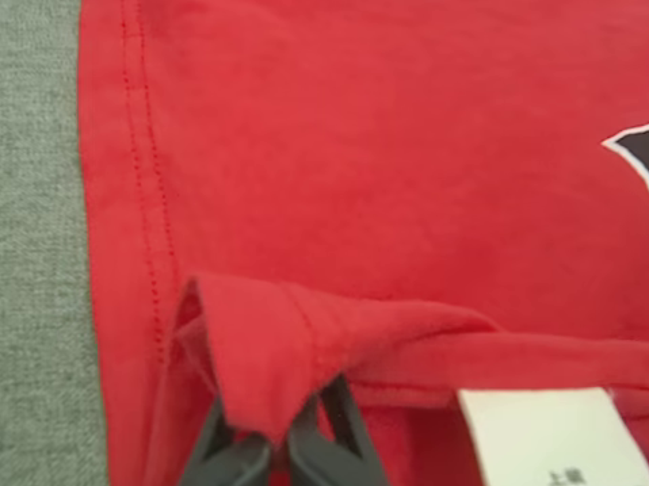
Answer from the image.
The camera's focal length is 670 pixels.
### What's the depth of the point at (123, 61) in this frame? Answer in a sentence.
The camera sees the point at (123, 61) at a depth of 17.0 centimetres.

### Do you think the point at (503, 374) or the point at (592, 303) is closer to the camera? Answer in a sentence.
From the camera's viewpoint, the closer of the point at (503, 374) and the point at (592, 303) is the point at (503, 374).

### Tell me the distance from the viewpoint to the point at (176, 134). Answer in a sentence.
From the lens, the point at (176, 134) is about 15.8 centimetres away.

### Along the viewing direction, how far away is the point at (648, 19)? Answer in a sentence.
The camera is separated from the point at (648, 19) by 26.2 centimetres.

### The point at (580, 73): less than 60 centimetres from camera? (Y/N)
Y.

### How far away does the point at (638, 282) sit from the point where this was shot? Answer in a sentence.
The picture puts the point at (638, 282) at a depth of 17.0 centimetres.

